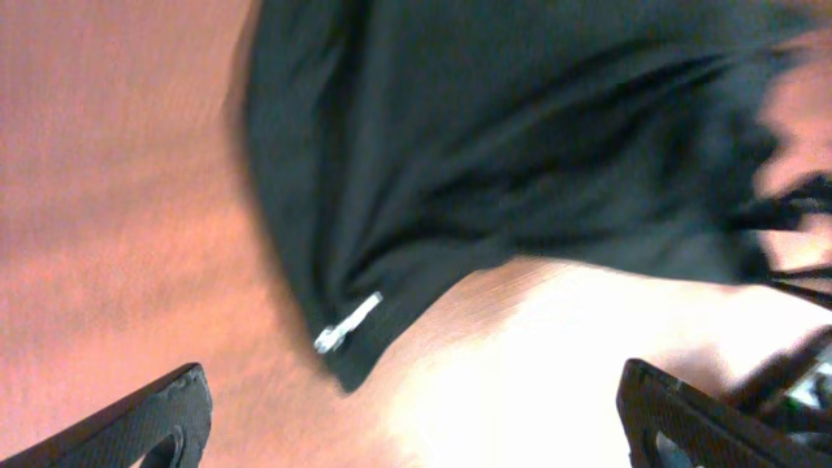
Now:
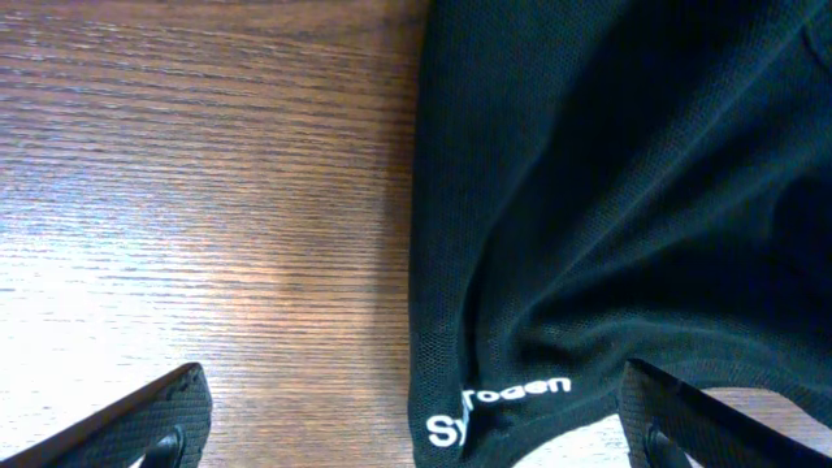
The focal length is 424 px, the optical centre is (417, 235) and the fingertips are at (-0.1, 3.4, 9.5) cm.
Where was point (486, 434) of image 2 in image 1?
[351, 342]
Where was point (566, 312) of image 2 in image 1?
[359, 272]
